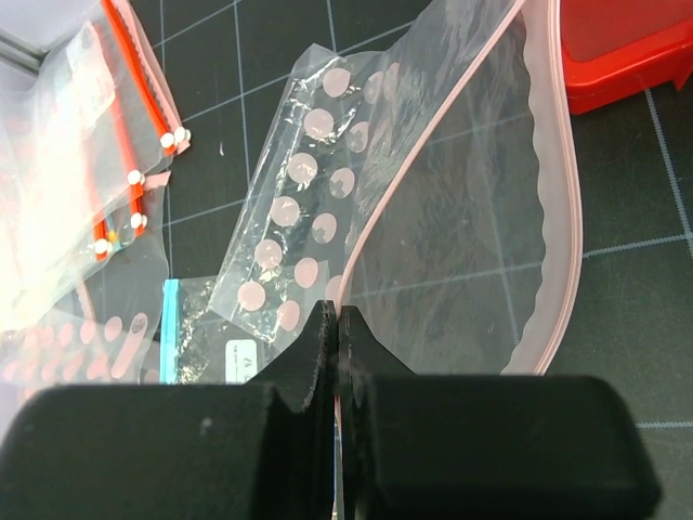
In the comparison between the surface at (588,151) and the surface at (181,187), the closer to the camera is the surface at (588,151).
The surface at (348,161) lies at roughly 35.2 cm from the camera.
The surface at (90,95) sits 50.2 cm from the camera.
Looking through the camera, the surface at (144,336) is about 42.0 cm away.
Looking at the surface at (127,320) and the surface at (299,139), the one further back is the surface at (127,320).
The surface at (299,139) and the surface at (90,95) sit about 30.8 cm from each other.
